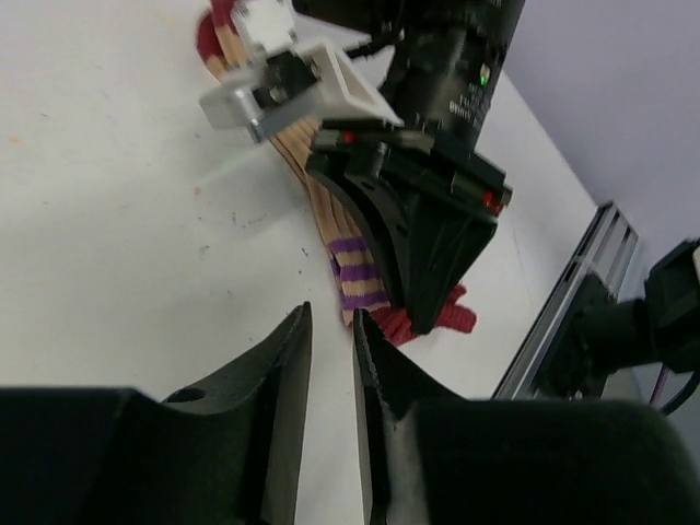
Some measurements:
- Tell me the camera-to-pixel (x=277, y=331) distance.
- The camera is 116 mm from pixel (x=277, y=331).
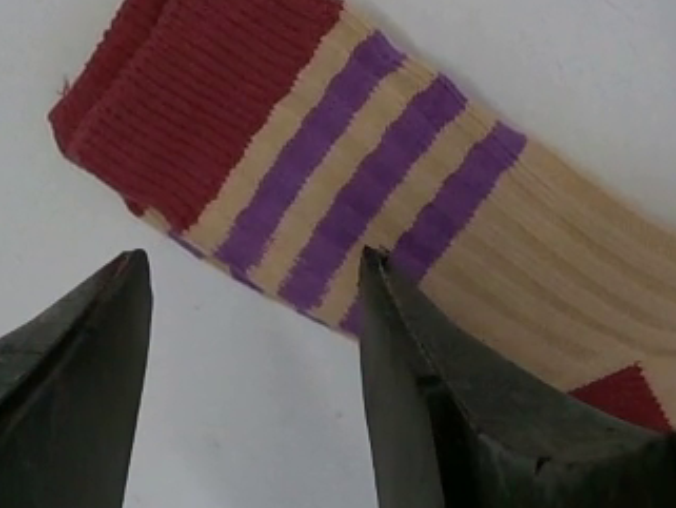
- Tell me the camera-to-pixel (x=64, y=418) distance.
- The camera is 95 mm from pixel (x=64, y=418).
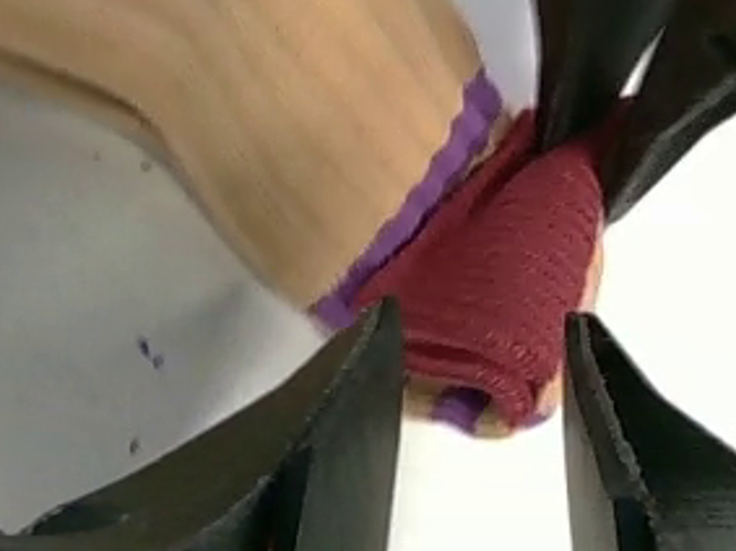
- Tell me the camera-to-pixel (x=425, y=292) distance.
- The camera is 200 mm from pixel (x=425, y=292).
